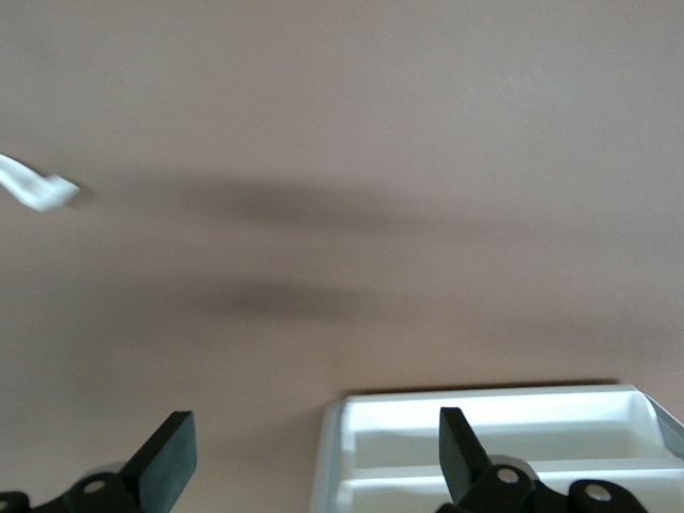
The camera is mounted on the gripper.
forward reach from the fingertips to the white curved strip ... 176 millimeters
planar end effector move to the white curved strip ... 237 millimeters left / 106 millimeters up
